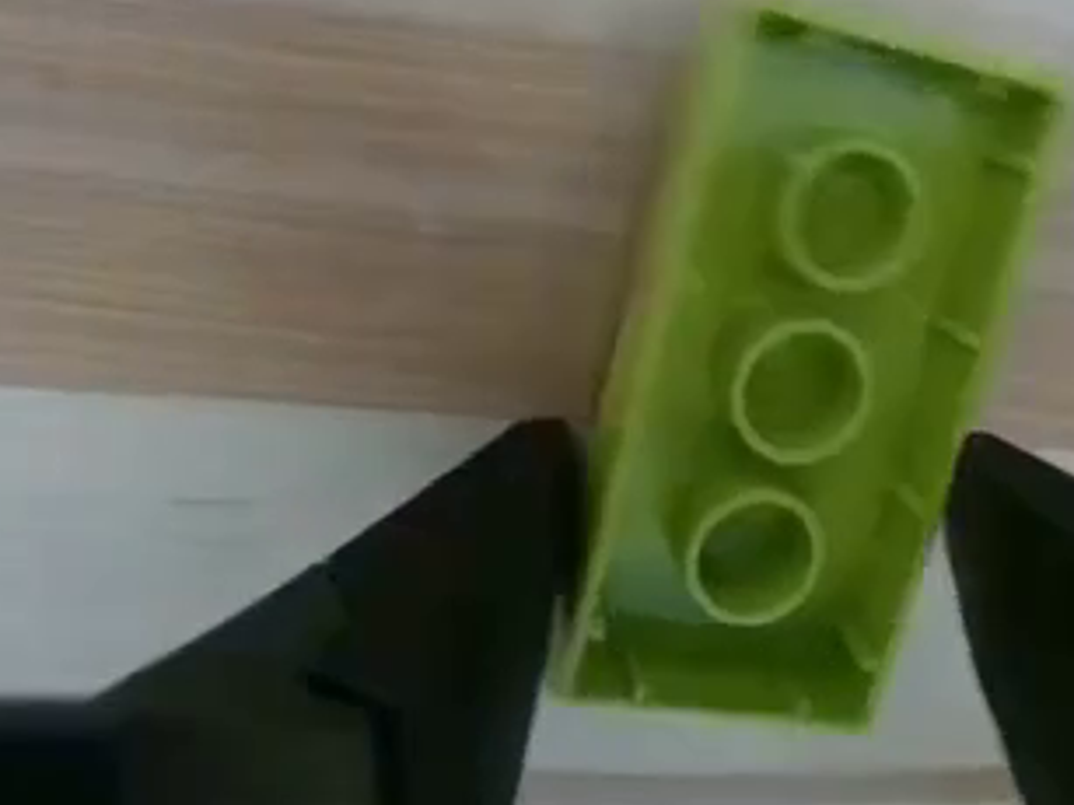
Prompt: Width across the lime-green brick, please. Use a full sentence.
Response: From the image, the width of the lime-green brick is estimated at 0.030 m.

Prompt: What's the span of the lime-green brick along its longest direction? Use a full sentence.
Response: In the real world, the longest dimension of the lime-green brick is about 0.059 m.

